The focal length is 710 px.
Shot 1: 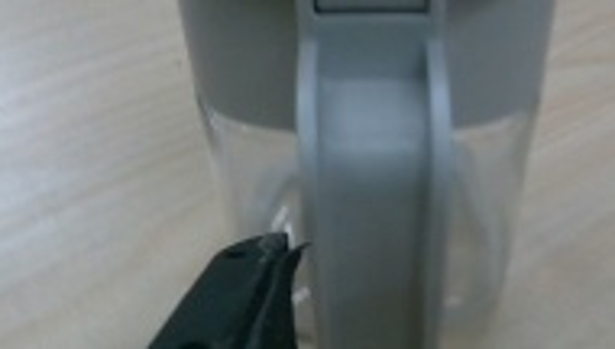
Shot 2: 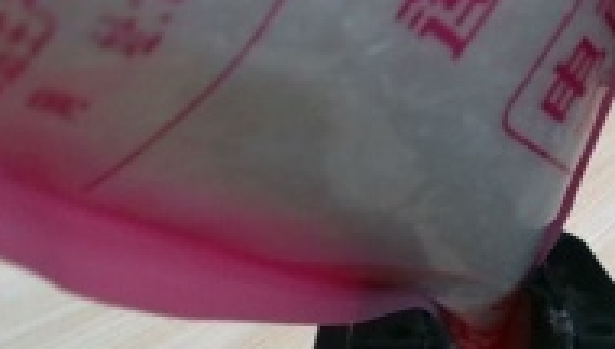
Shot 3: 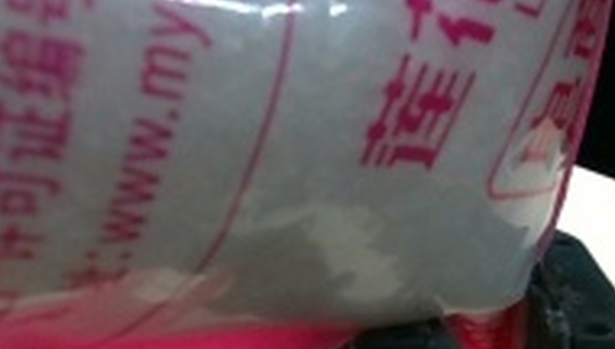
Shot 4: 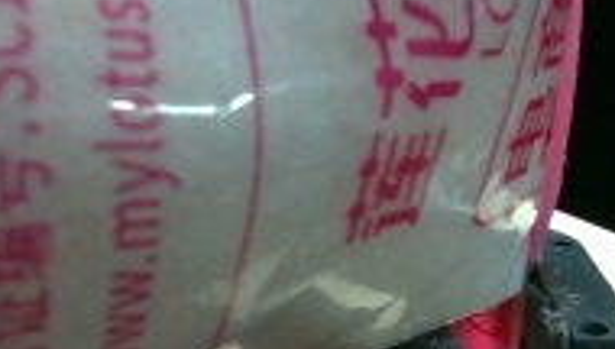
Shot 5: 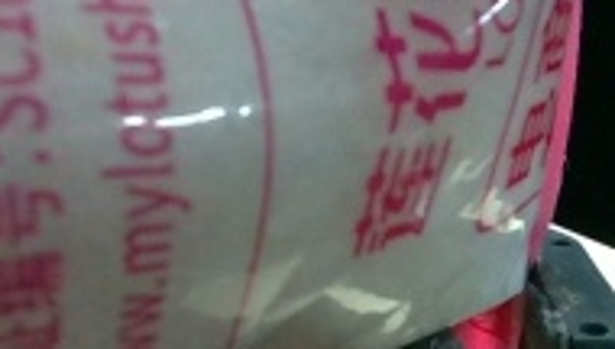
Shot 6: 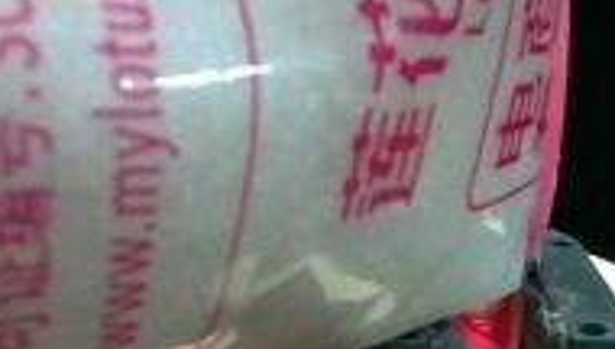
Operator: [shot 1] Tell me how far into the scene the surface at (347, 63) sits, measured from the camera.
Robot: Measured from the camera, the surface at (347, 63) is 118 mm away.
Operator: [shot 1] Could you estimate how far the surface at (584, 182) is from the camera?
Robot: The surface at (584, 182) sits 213 mm from the camera.
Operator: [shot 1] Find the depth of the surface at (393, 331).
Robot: The range from the camera to the surface at (393, 331) is 127 mm.
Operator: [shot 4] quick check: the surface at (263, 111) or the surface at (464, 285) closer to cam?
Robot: Of the surface at (263, 111) and the surface at (464, 285), the shallower in depth is the surface at (263, 111).
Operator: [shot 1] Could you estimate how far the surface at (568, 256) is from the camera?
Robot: The range from the camera to the surface at (568, 256) is 190 mm.
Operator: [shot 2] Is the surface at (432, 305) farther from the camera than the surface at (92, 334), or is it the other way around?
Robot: Of the surface at (432, 305) and the surface at (92, 334), the one farther from the camera is the surface at (92, 334).
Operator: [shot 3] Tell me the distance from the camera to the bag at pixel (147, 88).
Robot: The camera sees the bag at pixel (147, 88) at a depth of 53 mm.
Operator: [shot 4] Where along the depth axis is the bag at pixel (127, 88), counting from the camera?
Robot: By my estimate, the bag at pixel (127, 88) is 51 mm from the camera.
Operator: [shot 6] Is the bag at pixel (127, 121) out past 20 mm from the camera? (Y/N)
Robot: Y.
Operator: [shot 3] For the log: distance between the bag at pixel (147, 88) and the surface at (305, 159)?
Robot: Between the bag at pixel (147, 88) and the surface at (305, 159), the distance is 14 mm.
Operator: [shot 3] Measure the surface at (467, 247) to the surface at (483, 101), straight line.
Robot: The surface at (483, 101) lies at a distance from the surface at (467, 247) of about 17 mm.
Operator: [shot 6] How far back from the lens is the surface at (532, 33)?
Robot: The surface at (532, 33) is at a depth of 66 mm.
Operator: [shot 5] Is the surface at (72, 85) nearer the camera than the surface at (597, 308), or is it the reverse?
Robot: Looking at the surface at (72, 85) and the surface at (597, 308), the camera sits closer to the surface at (72, 85).
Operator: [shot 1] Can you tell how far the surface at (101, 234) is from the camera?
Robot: From where the picture was taken, the surface at (101, 234) is about 209 mm away.
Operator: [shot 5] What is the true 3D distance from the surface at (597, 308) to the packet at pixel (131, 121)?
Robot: A string stretched from the surface at (597, 308) to the packet at pixel (131, 121) would measure 56 mm.
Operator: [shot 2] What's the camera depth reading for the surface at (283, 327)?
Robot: Relative to the camera, the surface at (283, 327) sits at a depth of 195 mm.
